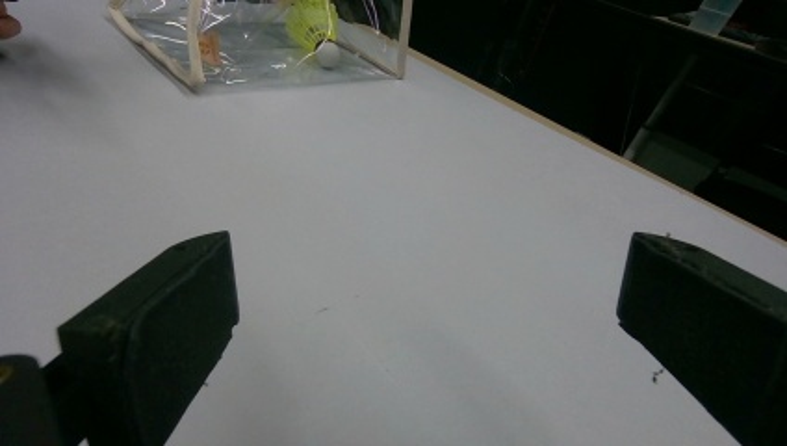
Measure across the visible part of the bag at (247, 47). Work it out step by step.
True size: about 27.4 cm
Edge pixels: (140, 47), (407, 47)
Size in pixels = 407 - 140 = 267 px
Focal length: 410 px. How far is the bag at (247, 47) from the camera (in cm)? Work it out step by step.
Depth = focal length * true size / size in pixels = 410 * 27.4 / 267 = 42.1 cm
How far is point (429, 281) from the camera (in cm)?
22.7
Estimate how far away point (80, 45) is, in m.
0.362
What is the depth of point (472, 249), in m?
0.258
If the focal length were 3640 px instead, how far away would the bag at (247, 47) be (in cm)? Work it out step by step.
Depth = focal length * true size / size in pixels = 3640 * 27.4 / 267 = 373.5 cm
